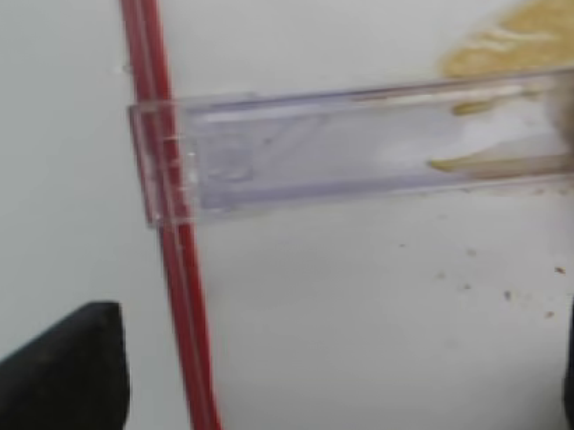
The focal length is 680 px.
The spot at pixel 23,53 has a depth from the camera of 0.210m.
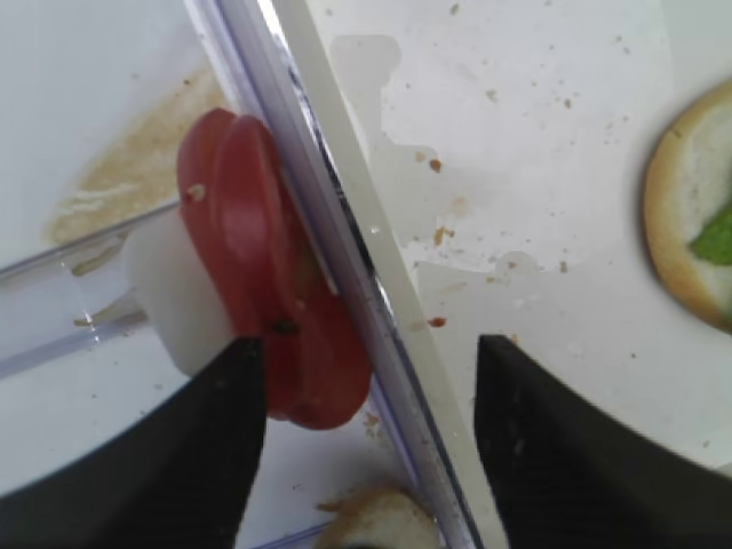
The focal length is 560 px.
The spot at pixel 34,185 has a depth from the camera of 0.176m.
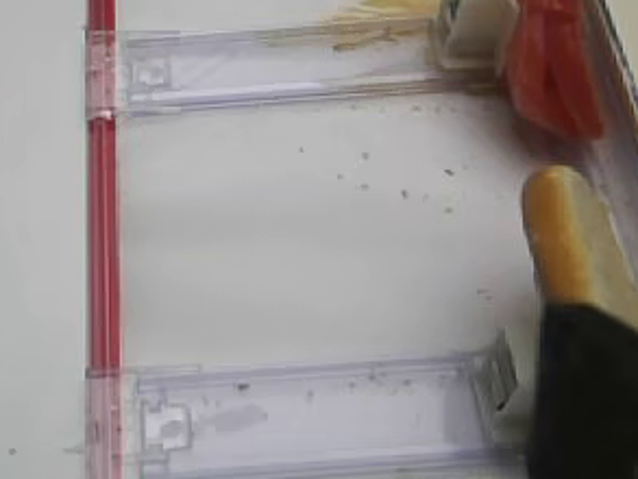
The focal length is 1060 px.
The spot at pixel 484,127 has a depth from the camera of 0.395m.
